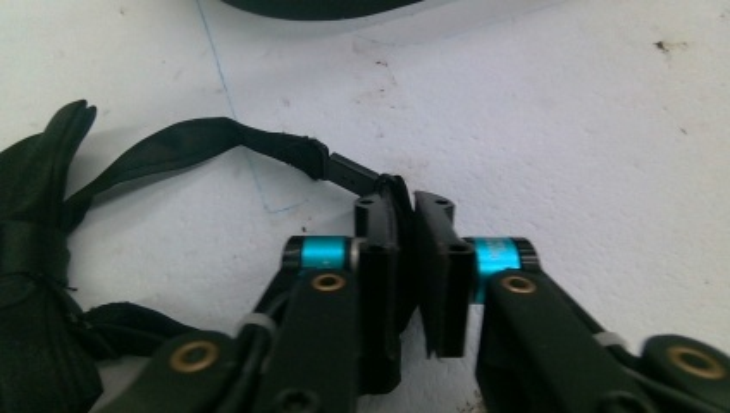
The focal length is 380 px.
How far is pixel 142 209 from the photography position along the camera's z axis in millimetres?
120

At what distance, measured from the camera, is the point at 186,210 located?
120mm

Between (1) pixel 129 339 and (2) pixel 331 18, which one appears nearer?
(1) pixel 129 339

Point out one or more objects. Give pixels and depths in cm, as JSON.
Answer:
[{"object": "black strap", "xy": [198, 141], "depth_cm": 12.4}, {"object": "small black clip", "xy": [348, 169], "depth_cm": 10.9}]

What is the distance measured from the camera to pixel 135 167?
0.121 meters

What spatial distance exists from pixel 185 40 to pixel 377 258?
0.460 feet

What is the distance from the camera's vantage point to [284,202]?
0.395ft

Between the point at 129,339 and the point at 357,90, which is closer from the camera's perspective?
the point at 129,339

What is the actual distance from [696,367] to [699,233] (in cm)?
8.6

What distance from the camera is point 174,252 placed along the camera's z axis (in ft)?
0.373

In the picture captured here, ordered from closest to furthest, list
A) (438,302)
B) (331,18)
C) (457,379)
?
(438,302), (457,379), (331,18)

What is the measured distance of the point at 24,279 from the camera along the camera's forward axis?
92 mm

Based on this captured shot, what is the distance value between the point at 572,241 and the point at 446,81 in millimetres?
74

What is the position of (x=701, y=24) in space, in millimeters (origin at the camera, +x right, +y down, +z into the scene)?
(142, -77, 158)

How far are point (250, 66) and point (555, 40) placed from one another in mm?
126

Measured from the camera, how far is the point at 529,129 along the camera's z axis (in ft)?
0.438

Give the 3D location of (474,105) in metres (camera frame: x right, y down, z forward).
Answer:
(0.041, -0.037, 0.139)

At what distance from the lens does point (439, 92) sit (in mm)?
142
